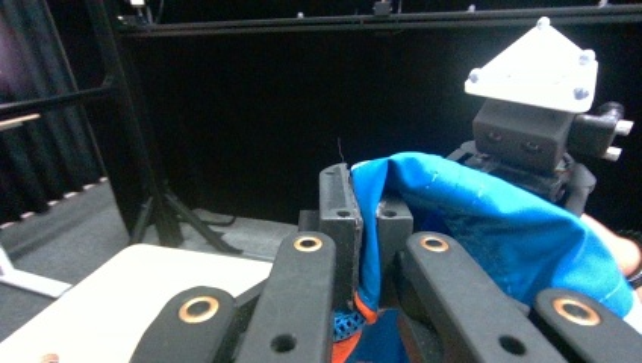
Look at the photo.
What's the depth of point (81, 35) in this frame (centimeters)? 120.5 centimeters from the camera.
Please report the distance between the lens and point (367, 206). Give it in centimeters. It's about 8.8 centimeters away.
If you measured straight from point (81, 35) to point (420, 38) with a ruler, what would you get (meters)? I'd say 1.231 meters.
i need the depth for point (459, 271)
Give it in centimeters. Depth: 6.4 centimeters.
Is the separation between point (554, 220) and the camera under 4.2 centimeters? No.
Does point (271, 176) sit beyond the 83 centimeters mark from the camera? Yes.
